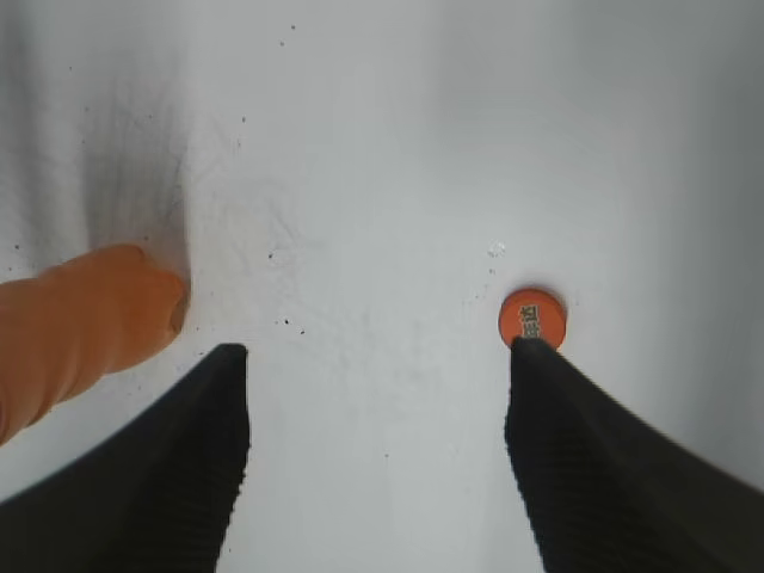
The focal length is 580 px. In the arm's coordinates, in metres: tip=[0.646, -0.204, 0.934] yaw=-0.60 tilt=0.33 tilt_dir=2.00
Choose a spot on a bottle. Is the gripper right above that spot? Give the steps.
Bottle: at (73, 328)
Going straight down, the gripper lands at: (468, 236)
Error right in the image ≈ -0.152 m
Error up in the image ≈ -0.033 m
Image right, in the arm's axes = (cos(yaw), sin(yaw)) = (cos(-0.60), sin(-0.60)) = (0.825, -0.565)
Image up, in the arm's axes = (-sin(yaw), cos(yaw)) = (0.565, 0.825)
Move = error right · image right + error up · image up = -0.152 · (0.825, -0.565) + (-0.033) · (0.565, 0.825) = (-0.144, 0.059) m
New position = tip + move = (0.646, -0.204) + (-0.144, 0.059) = (0.502, -0.145) m
Distance to move = √((-0.144)² + 0.059²) = 0.156 m
Lined up (within 0.02 m)? 0.156 ≥ 0.02, so no
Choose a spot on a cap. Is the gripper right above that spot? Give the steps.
Cap: at (533, 314)
Going straight down, the gripper lands at: (468, 236)
Error right in the image ≈ 0.030 m
Error up in the image ≈ -0.030 m
Image right, in the arm's axes = (cos(yaw), sin(yaw)) = (cos(-0.60), sin(-0.60)) = (0.825, -0.565)
Image up, in the arm's axes = (-sin(yaw), cos(yaw)) = (0.565, 0.825)
Move = error right · image right + error up · image up = 0.030 · (0.825, -0.565) + (-0.030) · (0.565, 0.825) = (0.008, -0.042) m
New position = tip + move = (0.646, -0.204) + (0.008, -0.042) = (0.654, -0.246) m
Distance to move = √(0.008² + (-0.042)²) = 0.043 m
Lined up (within 0.02 m)? 0.043 ≥ 0.02, so no
